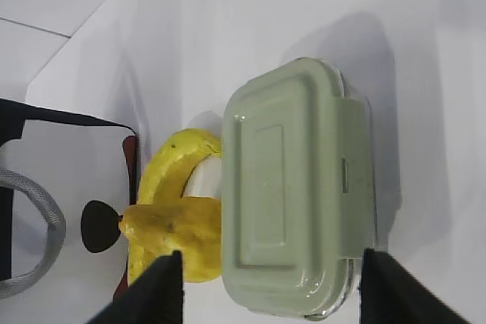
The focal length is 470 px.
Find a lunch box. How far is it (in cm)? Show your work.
Location: (291, 181)
Edge pixels: (295, 60), (300, 318)
Size in the image = sqrt((300 - 295)^2 + (318 - 60)^2) = 258 px
Physical size: about 14.0 cm
Distance = focal length * physical size / size in the image = 470 * 14.0 / 258 = 25.5 cm
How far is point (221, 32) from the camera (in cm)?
42.3
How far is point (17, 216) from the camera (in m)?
0.447
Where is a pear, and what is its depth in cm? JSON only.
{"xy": [181, 229], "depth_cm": 33.8}
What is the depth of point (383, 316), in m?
0.099
